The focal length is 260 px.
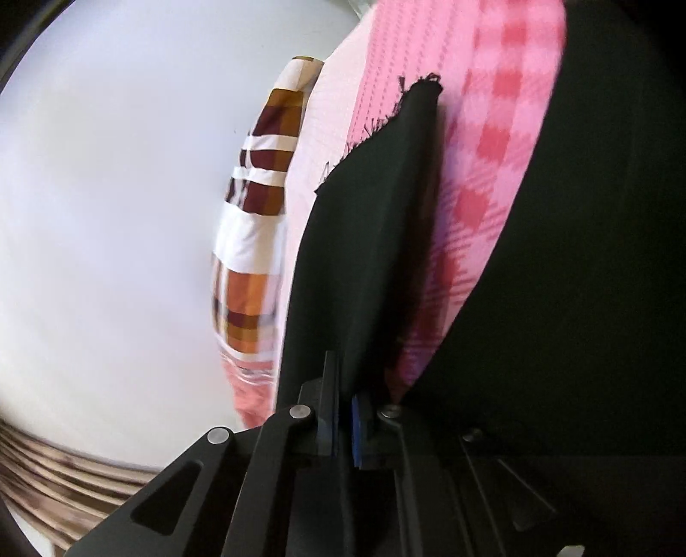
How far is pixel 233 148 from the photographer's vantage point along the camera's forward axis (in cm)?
40.5

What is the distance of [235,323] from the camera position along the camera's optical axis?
42.6cm

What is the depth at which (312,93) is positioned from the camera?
283mm

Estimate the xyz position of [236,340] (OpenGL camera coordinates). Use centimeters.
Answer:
(-18.9, -9.0, -44.1)

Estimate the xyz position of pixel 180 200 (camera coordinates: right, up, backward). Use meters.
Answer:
(-0.315, 0.175, -0.425)

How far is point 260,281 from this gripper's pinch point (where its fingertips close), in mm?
302

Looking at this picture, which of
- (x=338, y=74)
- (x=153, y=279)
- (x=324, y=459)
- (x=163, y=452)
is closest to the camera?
(x=324, y=459)

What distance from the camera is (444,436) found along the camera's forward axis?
0.07 metres

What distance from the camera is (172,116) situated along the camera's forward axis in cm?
33.3

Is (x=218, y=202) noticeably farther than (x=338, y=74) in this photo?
Yes

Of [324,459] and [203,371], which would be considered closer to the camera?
[324,459]

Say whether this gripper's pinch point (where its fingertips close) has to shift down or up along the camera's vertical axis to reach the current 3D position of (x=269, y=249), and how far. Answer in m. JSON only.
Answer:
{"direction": "up", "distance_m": 0.098}

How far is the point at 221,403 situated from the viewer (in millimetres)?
731

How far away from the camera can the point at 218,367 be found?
2.154 feet

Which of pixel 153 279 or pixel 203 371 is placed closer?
pixel 153 279

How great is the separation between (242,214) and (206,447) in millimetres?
364

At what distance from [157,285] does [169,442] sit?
2.451 ft

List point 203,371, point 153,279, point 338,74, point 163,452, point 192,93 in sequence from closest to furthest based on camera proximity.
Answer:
point 338,74 → point 192,93 → point 153,279 → point 203,371 → point 163,452

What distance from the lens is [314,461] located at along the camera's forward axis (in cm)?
6.3

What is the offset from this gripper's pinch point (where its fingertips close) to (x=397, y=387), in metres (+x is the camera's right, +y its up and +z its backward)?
(0.024, -0.007, 0.018)

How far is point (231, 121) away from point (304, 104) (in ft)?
0.59

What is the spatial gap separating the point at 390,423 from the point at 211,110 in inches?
20.72

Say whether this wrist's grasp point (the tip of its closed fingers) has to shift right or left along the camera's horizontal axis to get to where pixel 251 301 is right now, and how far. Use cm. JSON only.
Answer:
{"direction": "left", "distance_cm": 14.6}

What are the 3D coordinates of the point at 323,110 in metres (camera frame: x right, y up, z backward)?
(-0.019, 0.196, -0.239)

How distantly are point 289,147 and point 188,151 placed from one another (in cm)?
23.3

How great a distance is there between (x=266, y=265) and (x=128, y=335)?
49.0 cm

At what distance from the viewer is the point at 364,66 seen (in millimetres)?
151
